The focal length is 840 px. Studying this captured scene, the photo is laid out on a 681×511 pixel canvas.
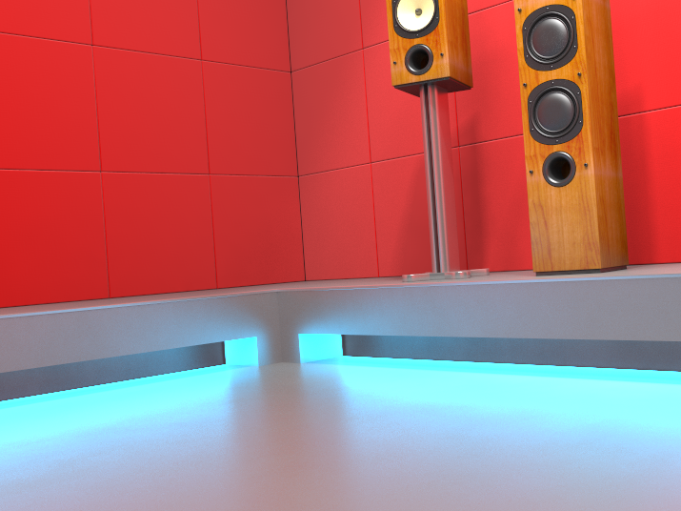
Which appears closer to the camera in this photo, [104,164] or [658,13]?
[658,13]

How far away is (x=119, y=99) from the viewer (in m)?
3.45

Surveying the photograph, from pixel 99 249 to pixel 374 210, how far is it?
1.15m

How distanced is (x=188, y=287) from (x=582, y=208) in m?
1.88

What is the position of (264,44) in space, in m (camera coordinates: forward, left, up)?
(3.95, 0.35, 0.98)

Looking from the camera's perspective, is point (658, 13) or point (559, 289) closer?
point (559, 289)

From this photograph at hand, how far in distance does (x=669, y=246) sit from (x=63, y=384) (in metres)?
1.95

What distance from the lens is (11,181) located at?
124 inches

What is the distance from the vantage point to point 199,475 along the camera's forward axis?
1392mm

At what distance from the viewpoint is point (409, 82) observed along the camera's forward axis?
273 cm

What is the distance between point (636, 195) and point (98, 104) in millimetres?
2075

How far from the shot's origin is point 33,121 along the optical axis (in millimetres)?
3212

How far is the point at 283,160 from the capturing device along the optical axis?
399 cm

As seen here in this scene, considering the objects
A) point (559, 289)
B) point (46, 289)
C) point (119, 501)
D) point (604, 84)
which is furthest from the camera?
point (46, 289)

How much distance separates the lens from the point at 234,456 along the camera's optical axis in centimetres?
151

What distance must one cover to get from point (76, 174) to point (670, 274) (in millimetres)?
2306

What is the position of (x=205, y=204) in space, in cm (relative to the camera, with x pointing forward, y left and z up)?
(370, 58, 22)

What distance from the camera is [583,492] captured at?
3.66ft

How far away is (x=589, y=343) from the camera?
2.25m

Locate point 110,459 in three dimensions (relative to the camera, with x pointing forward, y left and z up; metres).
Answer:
(1.56, 0.42, -0.37)

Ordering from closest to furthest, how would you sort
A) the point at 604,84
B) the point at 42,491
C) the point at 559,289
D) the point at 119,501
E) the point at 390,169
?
1. the point at 119,501
2. the point at 42,491
3. the point at 559,289
4. the point at 604,84
5. the point at 390,169

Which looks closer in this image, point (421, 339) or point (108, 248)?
point (421, 339)

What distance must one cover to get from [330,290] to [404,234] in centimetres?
91
